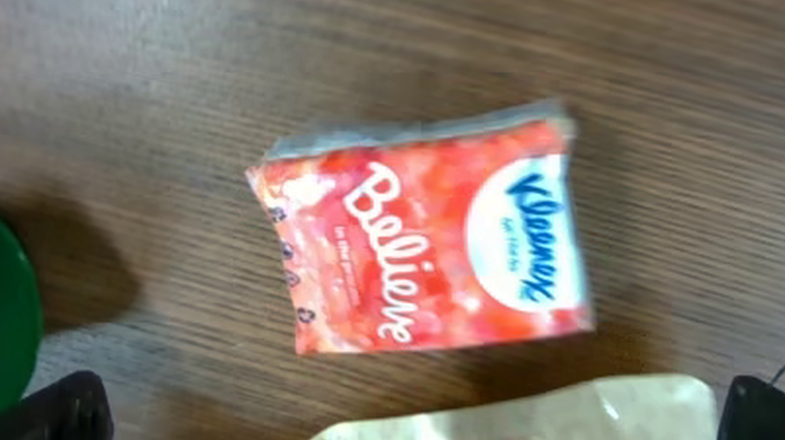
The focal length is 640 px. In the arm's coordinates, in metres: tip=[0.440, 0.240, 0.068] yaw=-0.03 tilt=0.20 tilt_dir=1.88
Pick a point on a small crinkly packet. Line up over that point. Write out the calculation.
Small crinkly packet: pixel (417, 210)
Going straight down, the gripper lands at: (429, 284)
Offset right in the image ≈ -0.003 m
Offset up in the image ≈ 0.017 m
Image right, in the arm's axes = (cos(yaw), sin(yaw)) = (cos(-0.03), sin(-0.03)) = (1.000, -0.030)
Image up, in the arm's axes = (-sin(yaw), cos(yaw)) = (0.030, 1.000)
Move = offset right · image right + offset up · image up = -0.003 · (1.000, -0.030) + 0.017 · (0.030, 1.000) = (-0.002, 0.017) m
New position = tip + move = (0.440, 0.240) + (-0.002, 0.017) = (0.438, 0.257) m
Length of the move = √((-0.002)² + 0.017²) = 0.017 m
Lined up already (within 0.02 m)? 0.017 < 0.02, so yes
